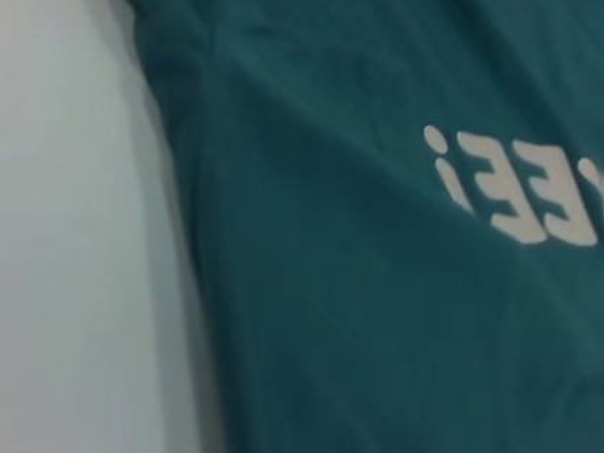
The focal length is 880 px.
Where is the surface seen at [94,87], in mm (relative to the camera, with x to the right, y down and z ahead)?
(-61, -41, 260)

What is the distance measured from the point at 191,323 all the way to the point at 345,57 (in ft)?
0.502

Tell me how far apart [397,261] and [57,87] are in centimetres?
11.3

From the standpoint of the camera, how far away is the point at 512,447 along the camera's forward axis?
270 mm

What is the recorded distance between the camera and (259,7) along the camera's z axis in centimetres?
32.6

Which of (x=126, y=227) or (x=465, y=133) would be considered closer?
(x=126, y=227)

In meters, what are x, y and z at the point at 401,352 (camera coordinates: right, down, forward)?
(0.029, 0.037, 0.256)

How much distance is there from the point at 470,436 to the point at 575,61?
0.291 m

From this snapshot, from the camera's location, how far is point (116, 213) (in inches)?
9.40

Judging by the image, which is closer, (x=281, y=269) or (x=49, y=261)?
(x=49, y=261)

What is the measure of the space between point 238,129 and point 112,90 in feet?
0.129

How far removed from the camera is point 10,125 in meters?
0.233

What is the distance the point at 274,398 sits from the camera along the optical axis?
0.729ft

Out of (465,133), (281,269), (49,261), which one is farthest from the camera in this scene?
(465,133)

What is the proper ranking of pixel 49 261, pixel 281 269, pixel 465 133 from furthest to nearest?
pixel 465 133 → pixel 281 269 → pixel 49 261

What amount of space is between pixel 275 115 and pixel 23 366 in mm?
116

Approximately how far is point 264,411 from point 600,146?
0.294 metres

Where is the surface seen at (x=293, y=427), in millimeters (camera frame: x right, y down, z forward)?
(-2, 51, 220)

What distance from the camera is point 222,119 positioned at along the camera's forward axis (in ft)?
0.876

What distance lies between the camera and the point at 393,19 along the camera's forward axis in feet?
1.271

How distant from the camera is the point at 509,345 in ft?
0.939

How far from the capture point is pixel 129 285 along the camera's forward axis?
0.228 meters

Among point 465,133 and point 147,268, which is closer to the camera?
point 147,268
